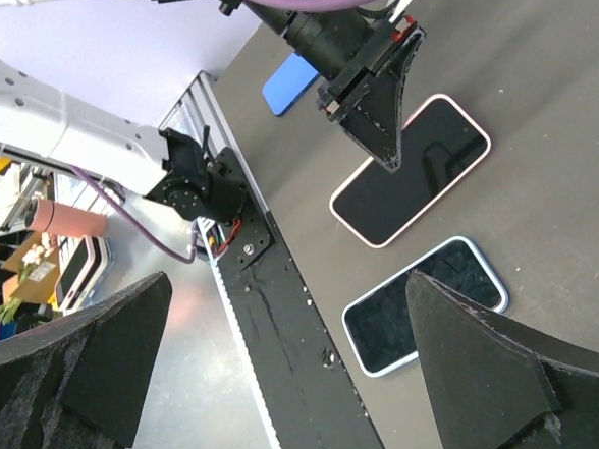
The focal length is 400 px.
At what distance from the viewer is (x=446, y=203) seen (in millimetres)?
384

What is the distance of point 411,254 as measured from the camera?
0.396 m

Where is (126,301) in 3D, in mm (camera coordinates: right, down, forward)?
(-49, 22, 111)

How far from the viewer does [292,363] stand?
1.482ft

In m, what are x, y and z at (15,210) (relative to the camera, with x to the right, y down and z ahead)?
(-0.870, -0.044, 1.209)

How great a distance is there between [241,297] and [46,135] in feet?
0.945

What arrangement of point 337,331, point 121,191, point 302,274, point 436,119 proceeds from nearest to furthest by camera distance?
1. point 436,119
2. point 337,331
3. point 302,274
4. point 121,191

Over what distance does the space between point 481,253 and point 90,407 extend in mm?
336

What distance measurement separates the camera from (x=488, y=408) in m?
0.089

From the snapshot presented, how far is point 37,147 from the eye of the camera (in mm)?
370

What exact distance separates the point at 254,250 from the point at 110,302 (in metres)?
0.419

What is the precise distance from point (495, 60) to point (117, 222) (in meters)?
0.723

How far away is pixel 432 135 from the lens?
0.399m

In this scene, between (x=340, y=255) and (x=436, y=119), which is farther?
(x=340, y=255)

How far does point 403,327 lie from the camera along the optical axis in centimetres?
37.1

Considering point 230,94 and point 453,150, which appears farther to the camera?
point 230,94

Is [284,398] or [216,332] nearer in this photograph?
[284,398]

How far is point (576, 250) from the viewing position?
1.013 ft

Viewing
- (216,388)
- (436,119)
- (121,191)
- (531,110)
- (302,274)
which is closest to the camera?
(531,110)

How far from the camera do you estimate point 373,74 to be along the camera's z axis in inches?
12.75

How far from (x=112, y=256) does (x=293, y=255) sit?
46.9 centimetres

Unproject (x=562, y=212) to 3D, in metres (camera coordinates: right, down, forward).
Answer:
(0.213, -0.010, 0.320)

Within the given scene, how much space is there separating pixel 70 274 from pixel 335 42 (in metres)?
0.698
